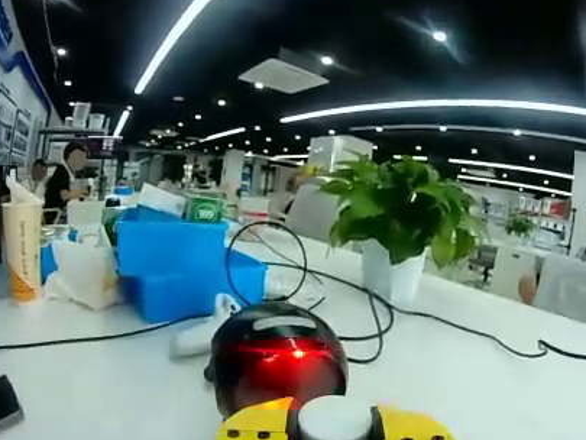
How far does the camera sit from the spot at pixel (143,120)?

Approximately 583 cm.

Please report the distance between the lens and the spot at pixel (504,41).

Approximately 205 cm.

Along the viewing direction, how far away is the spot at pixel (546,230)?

Approximately 351 cm.

